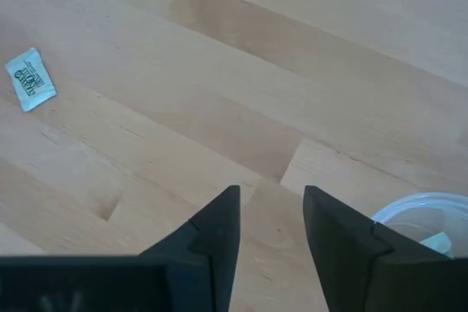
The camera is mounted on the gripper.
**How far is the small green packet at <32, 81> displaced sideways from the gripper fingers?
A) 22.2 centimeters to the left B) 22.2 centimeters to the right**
A

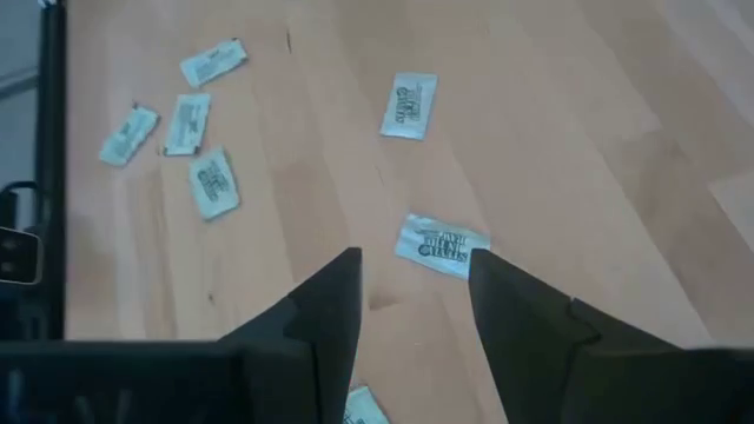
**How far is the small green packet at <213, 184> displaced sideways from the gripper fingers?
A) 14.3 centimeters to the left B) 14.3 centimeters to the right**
A

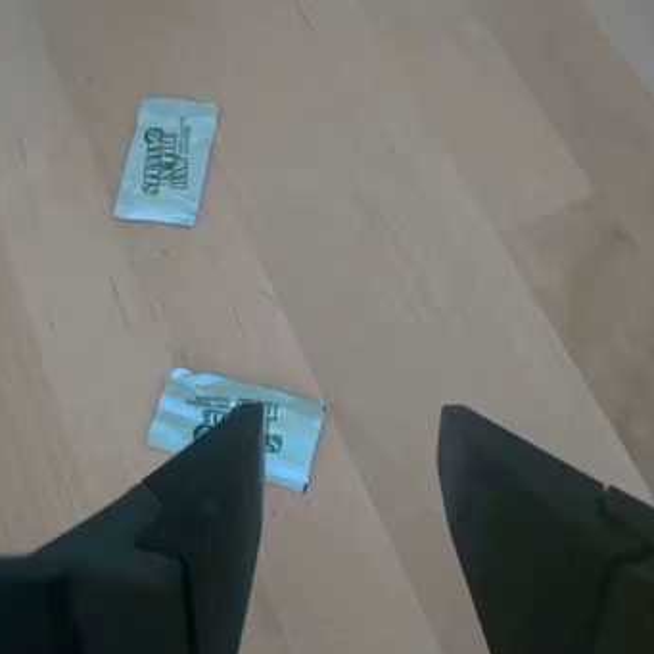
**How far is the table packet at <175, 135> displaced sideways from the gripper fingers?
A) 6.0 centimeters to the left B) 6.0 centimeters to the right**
A

